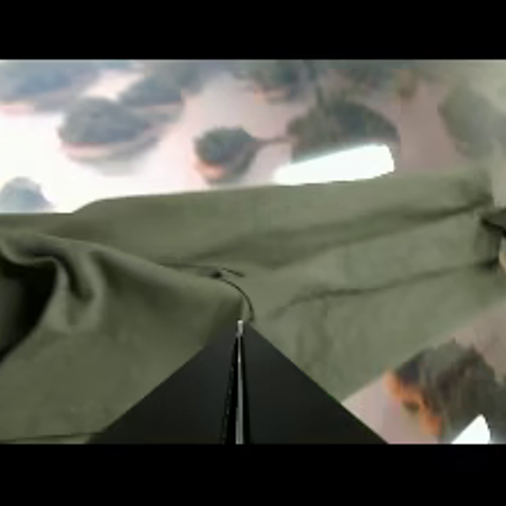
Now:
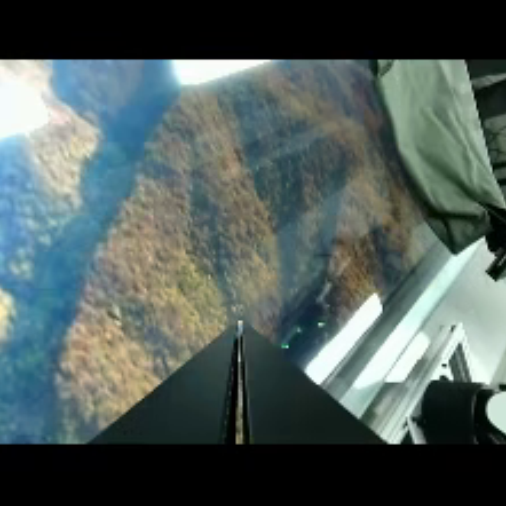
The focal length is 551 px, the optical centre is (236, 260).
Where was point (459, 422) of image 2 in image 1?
out of view
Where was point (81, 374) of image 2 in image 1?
out of view
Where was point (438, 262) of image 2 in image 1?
out of view
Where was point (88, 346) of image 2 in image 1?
out of view
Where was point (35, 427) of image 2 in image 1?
out of view
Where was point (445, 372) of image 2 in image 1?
out of view
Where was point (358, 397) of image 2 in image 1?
out of view
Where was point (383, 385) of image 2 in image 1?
out of view
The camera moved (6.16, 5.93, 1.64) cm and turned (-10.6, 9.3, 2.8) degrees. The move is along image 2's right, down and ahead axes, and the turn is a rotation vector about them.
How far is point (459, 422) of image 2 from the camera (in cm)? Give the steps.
In image 1: out of view, so can't triangulate
Estimated depth ≈ 73.0 cm
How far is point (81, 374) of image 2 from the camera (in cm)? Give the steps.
In image 1: out of view, so can't triangulate
Estimated depth ≈ 42.5 cm
